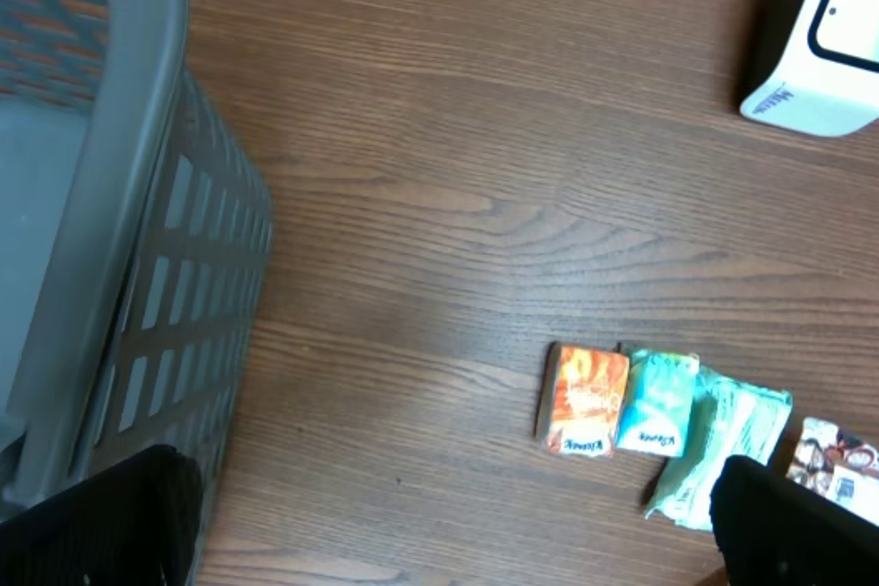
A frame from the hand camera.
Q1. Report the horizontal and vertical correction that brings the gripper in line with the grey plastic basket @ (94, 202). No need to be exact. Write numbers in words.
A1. seventy-six millimetres to the left, thirty-eight millimetres up

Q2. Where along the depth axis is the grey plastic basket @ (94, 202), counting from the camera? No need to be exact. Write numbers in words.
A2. one hundred fifteen millimetres

